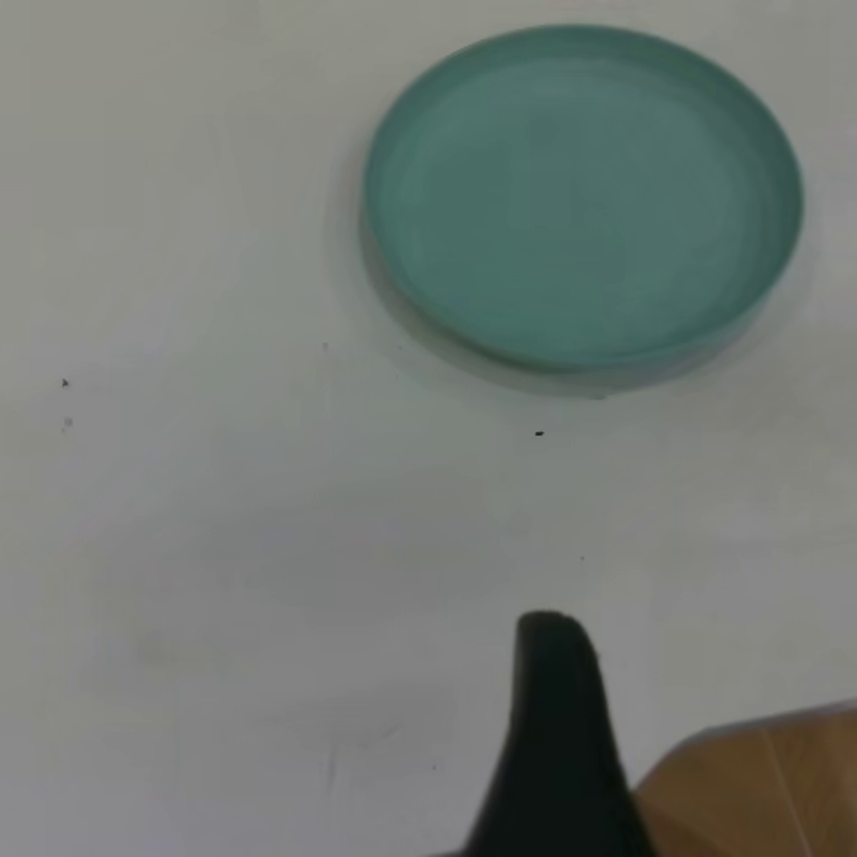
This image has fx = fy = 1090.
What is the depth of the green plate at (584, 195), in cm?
50.6
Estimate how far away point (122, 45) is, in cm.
59.0
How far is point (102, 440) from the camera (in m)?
0.48
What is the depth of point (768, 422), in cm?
47.3
